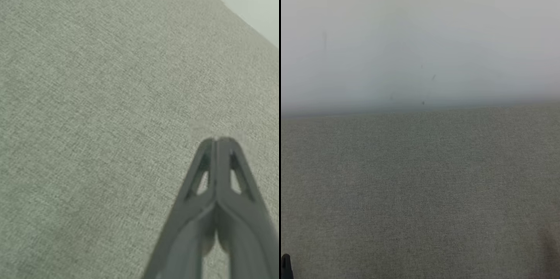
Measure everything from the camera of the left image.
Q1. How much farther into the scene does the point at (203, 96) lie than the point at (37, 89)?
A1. about 5.8 centimetres

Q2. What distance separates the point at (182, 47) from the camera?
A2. about 28.7 centimetres

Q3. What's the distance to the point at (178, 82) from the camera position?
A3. about 25.4 centimetres

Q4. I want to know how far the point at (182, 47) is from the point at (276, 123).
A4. about 10.4 centimetres

